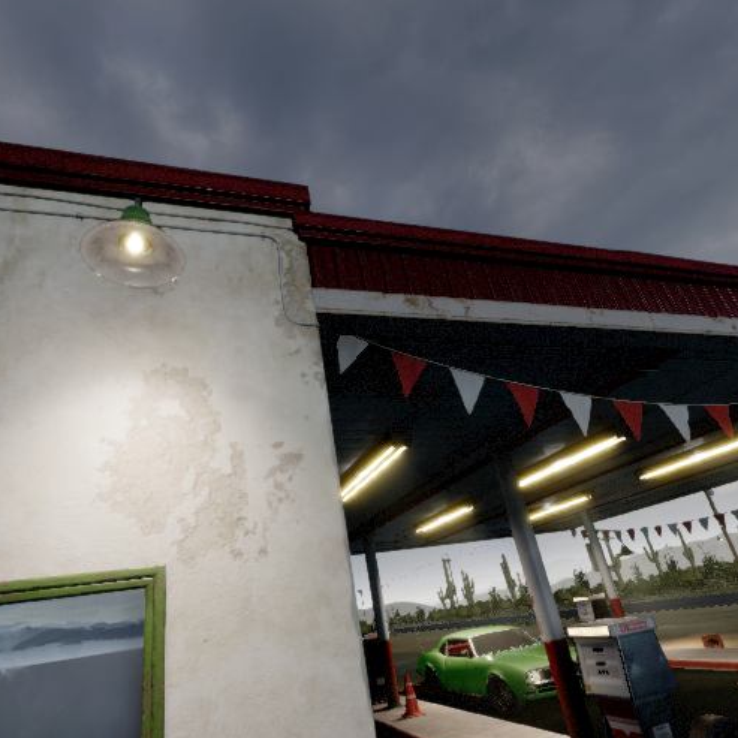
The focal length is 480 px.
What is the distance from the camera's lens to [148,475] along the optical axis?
89.6 inches

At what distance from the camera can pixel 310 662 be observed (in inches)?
83.4

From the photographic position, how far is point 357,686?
2.13 meters

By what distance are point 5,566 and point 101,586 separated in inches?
15.4

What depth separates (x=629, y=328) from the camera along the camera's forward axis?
411 cm

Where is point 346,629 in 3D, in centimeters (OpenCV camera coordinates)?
(-11, 125, 224)

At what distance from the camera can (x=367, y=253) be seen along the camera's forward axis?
11.7 feet

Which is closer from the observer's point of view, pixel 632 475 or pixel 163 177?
pixel 163 177

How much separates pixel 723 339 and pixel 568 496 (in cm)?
964

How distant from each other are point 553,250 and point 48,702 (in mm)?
4334

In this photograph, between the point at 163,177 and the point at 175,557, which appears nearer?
the point at 175,557

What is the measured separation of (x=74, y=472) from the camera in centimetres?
217

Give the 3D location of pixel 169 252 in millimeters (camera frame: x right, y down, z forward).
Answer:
(-987, -574, 2354)

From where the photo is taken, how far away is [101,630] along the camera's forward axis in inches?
76.7

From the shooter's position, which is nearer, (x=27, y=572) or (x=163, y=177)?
(x=27, y=572)

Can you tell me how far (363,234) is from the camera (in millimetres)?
3500

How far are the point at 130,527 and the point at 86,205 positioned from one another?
6.59 feet

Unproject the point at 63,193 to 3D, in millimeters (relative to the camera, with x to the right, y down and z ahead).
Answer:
(-1875, -1070, 2904)

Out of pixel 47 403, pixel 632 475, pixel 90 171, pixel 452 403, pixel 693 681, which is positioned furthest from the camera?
pixel 632 475

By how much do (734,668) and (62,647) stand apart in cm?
1340

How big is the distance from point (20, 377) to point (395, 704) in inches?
444

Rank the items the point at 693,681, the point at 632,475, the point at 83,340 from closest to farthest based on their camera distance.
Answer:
the point at 83,340 → the point at 693,681 → the point at 632,475

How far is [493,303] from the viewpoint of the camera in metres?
3.71
